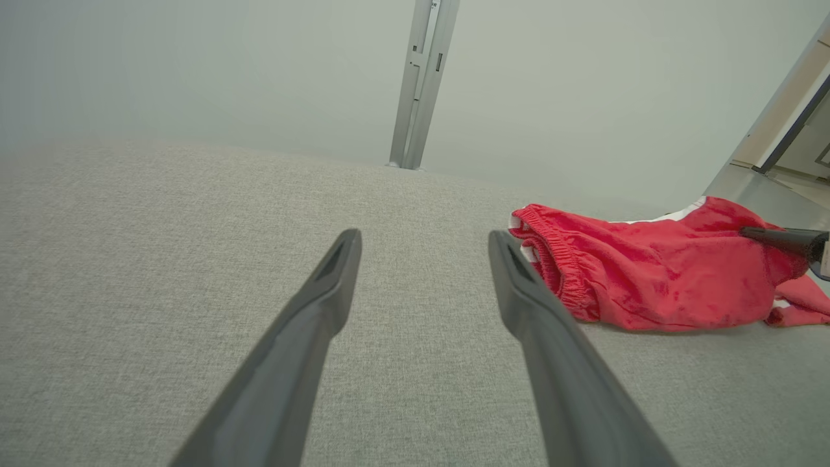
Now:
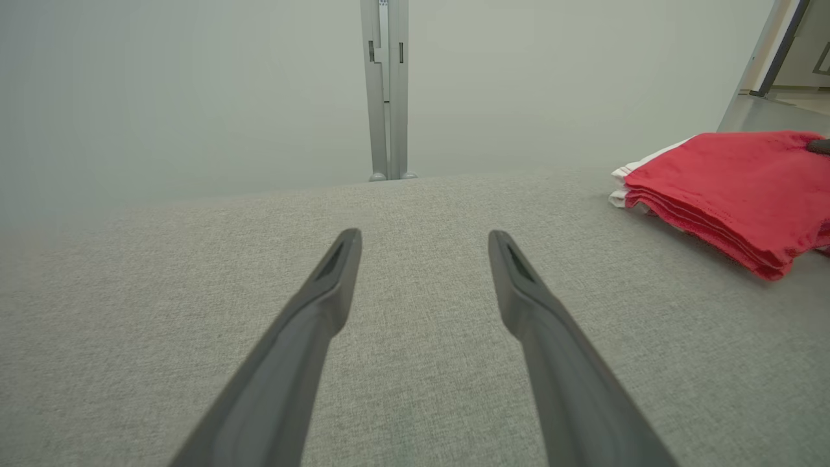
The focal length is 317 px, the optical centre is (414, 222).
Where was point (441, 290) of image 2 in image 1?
[438, 256]
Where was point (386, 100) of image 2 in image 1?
[416, 98]
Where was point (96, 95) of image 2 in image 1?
[161, 35]
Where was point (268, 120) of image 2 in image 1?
[308, 94]
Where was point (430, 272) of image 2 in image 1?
[432, 242]
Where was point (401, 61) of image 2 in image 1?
[437, 69]
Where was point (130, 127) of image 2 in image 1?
[184, 71]
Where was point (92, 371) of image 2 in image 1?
[174, 253]
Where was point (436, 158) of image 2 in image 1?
[448, 161]
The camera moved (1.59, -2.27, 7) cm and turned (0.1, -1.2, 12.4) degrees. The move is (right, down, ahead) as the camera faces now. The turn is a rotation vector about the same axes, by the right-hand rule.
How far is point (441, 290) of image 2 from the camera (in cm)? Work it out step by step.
Match in image 1: (438, 256)
Lens distortion: small
Corrected for the turn = (438, 256) rotated by (-0.1, 1.2, -12.4) degrees = (451, 250)
Disparity in y = 250 - 290 = -40 px
Pixels from centre = 250 - 222 = 28 px
Depth = (focal length · move down - pixels from centre · move ahead) / disparity = (317 · (-2.27) - 28 · 7) / (-40) = (-719.59 - 196) / (-40) = -915.59 / (-40) = 22.9 cm
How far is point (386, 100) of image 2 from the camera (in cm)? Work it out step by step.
Match in image 1: (416, 98)
Lens distortion: small
Corrected for the turn = (416, 98) rotated by (-0.1, 1.2, -12.4) degrees = (396, 100)
Disparity in x = 396 - 386 = 10 px
Pixels from centre = 396 - 414 = -18 px
Depth = (focal length · move right - pixels from centre · move ahead) / disparity = (317 · 1.59 - (-18) · 7) / 10 = (504.03 - (-126)) / 10 = 630.03 / 10 = 63.0 cm
